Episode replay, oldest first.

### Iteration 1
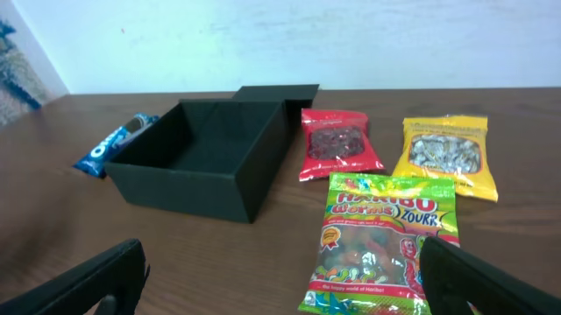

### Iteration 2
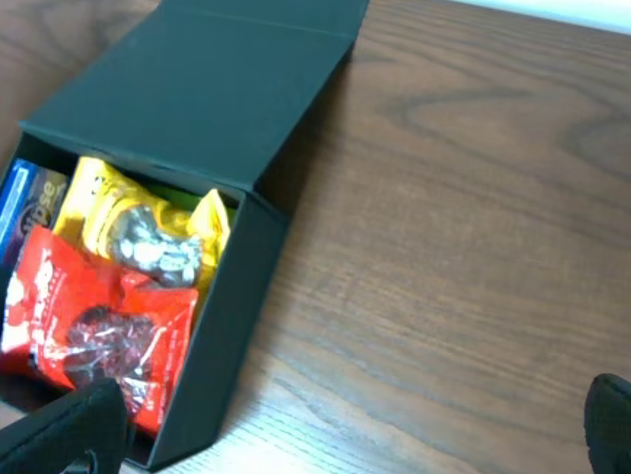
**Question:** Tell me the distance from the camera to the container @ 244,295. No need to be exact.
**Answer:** 34cm.

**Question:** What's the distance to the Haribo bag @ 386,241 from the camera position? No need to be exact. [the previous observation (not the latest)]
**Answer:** 28cm.

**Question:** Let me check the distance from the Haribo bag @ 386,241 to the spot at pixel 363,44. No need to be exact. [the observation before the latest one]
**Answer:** 44cm.

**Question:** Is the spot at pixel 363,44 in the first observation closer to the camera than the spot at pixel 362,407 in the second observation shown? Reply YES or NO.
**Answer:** NO.

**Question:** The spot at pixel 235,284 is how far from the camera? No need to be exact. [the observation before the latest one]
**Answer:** 29cm.

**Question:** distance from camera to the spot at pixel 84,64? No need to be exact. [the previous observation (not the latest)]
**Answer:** 88cm.

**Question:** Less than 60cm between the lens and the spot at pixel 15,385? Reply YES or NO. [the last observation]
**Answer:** YES.

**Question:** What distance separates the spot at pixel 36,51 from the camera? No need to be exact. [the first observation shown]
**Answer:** 89cm.

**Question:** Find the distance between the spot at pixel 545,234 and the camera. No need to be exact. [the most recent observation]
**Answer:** 33cm.

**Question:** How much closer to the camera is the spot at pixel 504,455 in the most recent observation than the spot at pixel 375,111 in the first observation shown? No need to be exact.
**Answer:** 22cm.

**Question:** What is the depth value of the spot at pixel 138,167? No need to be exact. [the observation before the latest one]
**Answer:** 35cm.

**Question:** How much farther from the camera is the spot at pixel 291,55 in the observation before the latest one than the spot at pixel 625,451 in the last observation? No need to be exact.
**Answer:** 57cm.

